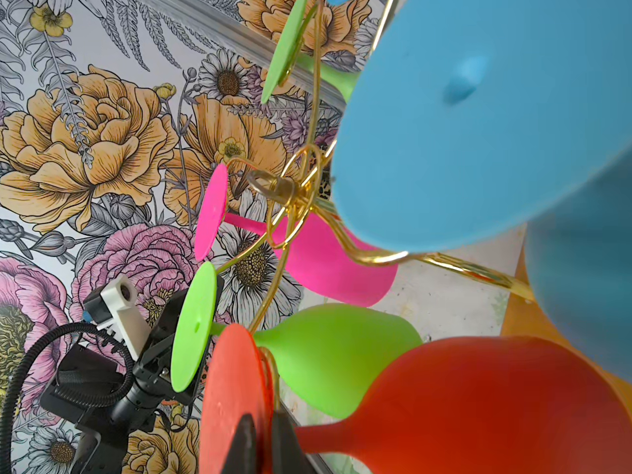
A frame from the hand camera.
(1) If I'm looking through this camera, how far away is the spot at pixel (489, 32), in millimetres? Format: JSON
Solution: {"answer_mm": 68}
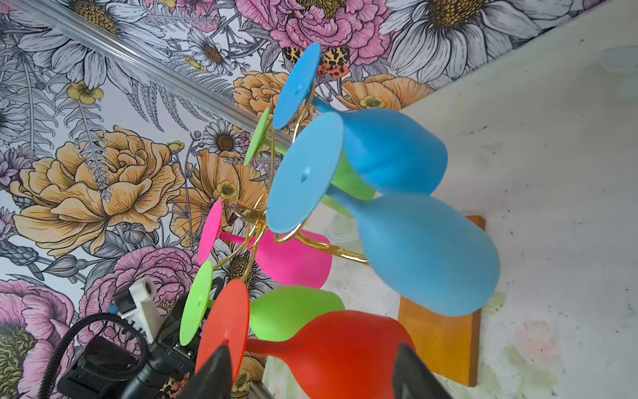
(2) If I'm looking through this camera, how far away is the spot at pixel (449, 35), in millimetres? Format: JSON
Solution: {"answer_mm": 496}
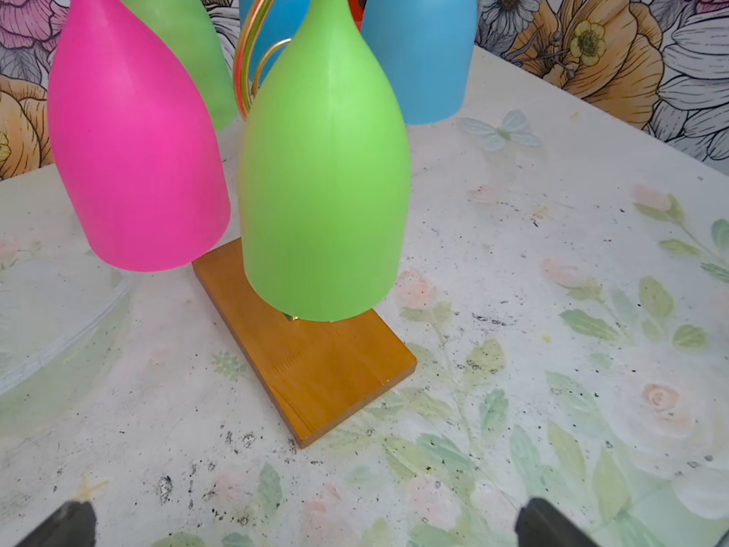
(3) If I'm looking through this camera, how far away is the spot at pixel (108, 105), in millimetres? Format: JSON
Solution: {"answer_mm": 172}
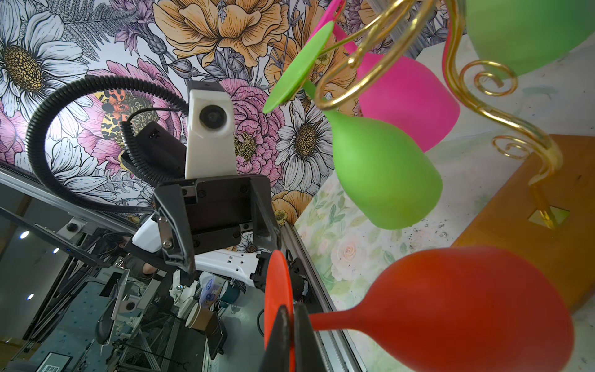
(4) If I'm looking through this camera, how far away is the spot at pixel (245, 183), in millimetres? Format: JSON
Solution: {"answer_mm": 206}
